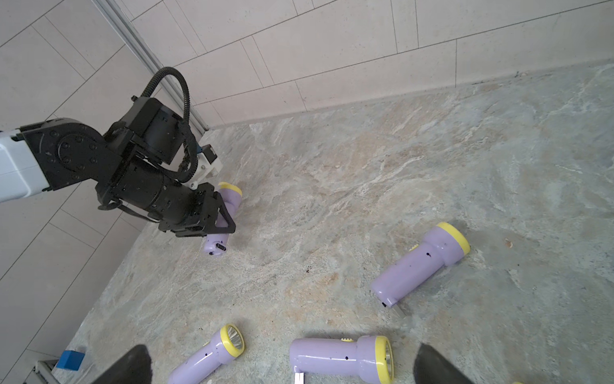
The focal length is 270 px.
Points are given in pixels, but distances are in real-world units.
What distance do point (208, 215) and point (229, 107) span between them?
49.0 cm

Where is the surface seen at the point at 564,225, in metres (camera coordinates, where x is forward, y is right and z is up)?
(0.355, 0.303, -0.037)

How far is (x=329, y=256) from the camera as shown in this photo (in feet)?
1.448

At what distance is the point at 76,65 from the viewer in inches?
23.94

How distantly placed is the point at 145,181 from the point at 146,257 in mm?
384

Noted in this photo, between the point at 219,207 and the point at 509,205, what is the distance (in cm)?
41.6

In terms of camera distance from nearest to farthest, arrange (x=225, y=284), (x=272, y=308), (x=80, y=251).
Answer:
1. (x=272, y=308)
2. (x=225, y=284)
3. (x=80, y=251)

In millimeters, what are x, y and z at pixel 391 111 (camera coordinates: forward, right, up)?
(594, 174, 156)

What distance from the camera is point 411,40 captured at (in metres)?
0.534

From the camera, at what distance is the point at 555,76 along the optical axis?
492 millimetres

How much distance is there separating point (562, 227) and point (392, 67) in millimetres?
378

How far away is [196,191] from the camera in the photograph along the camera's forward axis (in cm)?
40.8

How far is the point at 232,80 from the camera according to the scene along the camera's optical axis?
2.369ft

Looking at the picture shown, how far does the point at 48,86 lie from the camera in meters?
0.563

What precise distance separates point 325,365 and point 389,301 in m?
0.107

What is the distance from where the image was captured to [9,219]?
51.0cm

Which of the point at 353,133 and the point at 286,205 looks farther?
the point at 353,133

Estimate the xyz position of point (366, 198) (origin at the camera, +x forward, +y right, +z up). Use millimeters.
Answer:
(484, 100, -12)

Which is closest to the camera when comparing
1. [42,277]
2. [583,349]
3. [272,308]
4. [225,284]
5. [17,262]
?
[583,349]

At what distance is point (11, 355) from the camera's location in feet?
1.676

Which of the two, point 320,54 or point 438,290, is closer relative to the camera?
point 438,290

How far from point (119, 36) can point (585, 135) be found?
0.977 meters

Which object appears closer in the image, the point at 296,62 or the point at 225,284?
the point at 225,284
